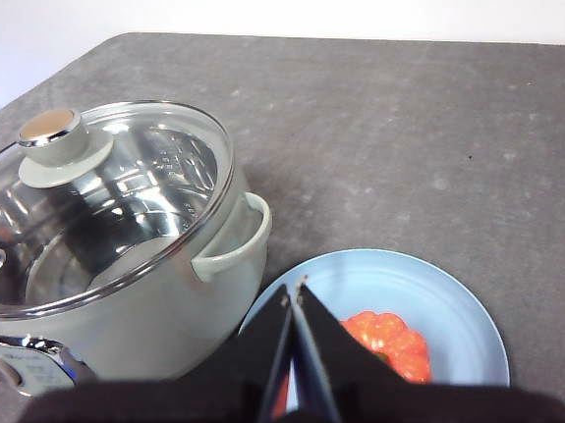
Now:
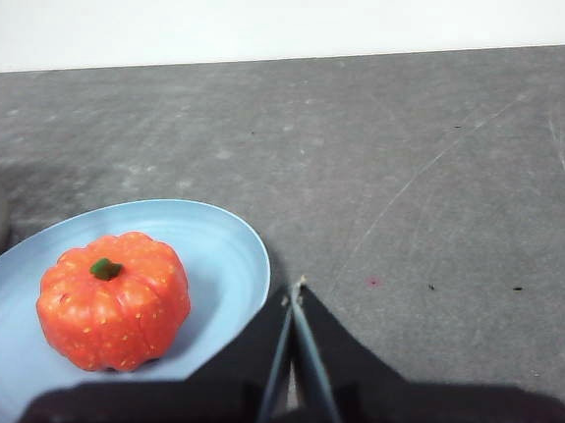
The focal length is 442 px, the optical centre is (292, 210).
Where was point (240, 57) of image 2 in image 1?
[450, 35]
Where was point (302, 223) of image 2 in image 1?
[529, 297]
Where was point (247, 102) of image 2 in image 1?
[461, 109]
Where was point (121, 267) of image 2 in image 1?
[387, 358]
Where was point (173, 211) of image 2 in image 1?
[402, 263]
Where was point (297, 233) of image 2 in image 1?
[524, 309]
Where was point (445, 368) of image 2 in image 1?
out of view
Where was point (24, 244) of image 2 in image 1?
[282, 278]
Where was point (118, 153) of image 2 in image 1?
[336, 165]
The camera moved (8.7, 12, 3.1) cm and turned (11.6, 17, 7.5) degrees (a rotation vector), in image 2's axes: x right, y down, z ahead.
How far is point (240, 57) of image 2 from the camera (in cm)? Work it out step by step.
Match in image 1: (450, 35)
Lens distortion: small
Without the rotation = (450, 35) rotated by (-11.6, -17, -7.5) degrees = (292, 130)
Parallax in y = 130 − 57 = 73 px
Pixels from centre = 130 − 210 = -80 px
Depth = (focal length × move down − pixels from centre × move ahead) ÷ parallax = (442 × 12 − (-80) × 3.1) ÷ 73 = (5304 − (-248)) ÷ 73 = 5552 ÷ 73 = 76.1 cm
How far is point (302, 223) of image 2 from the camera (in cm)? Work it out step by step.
Match in image 1: (529, 297)
Lens distortion: small
Without the rotation = (529, 297) rotated by (-11.6, -17, -7.5) degrees = (401, 358)
Parallax in y = 358 − 223 = 135 px
Pixels from centre = 358 − 210 = 148 px
Depth = (focal length × move down − pixels from centre × move ahead) ÷ parallax = (442 × 12 − 148 × 3.1) ÷ 135 = (5304 − 458.8) ÷ 135 = 4845.2 ÷ 135 = 35.9 cm
